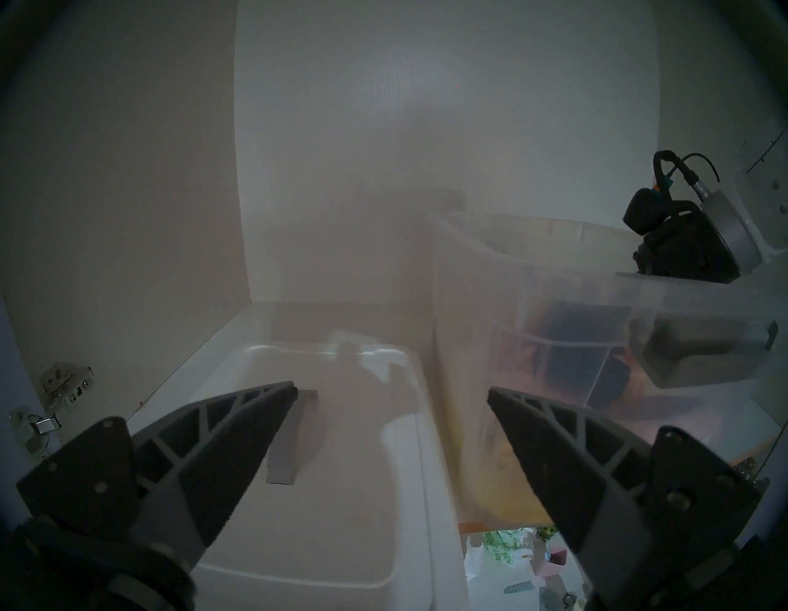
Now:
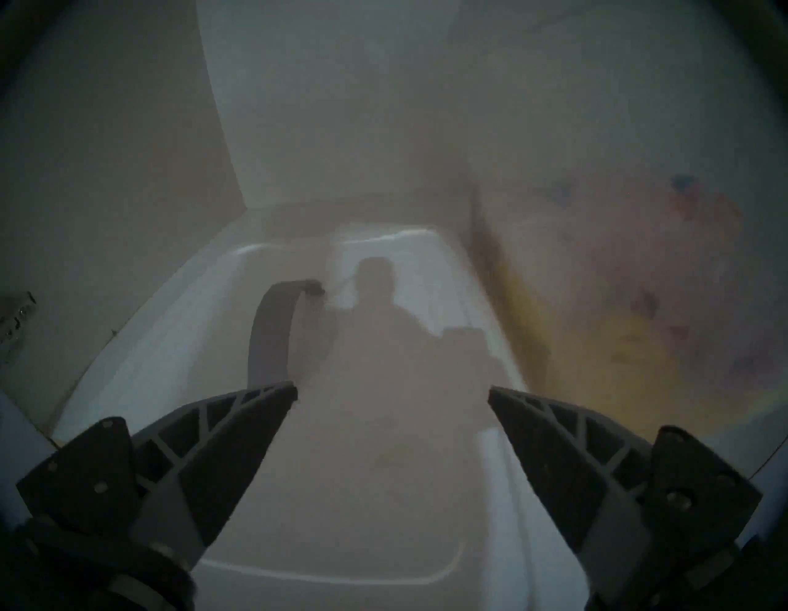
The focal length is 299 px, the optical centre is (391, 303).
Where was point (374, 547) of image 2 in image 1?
[345, 568]
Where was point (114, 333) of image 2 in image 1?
[140, 403]
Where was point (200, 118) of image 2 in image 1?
[228, 228]
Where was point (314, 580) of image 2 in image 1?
[309, 585]
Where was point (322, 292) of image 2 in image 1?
[316, 398]
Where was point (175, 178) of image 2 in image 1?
[203, 278]
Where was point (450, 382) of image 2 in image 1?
[400, 476]
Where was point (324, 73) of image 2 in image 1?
[333, 210]
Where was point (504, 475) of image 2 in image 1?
[424, 534]
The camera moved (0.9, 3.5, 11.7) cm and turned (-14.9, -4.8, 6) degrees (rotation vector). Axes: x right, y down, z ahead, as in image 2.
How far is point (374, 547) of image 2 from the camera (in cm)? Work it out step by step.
In image 1: (345, 568)
Lens distortion: too large to triangulate
Depth by eye ≈ 11.0 cm
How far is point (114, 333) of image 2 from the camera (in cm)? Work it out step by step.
In image 1: (140, 403)
Lens distortion: too large to triangulate
Depth by eye ≈ 26.9 cm
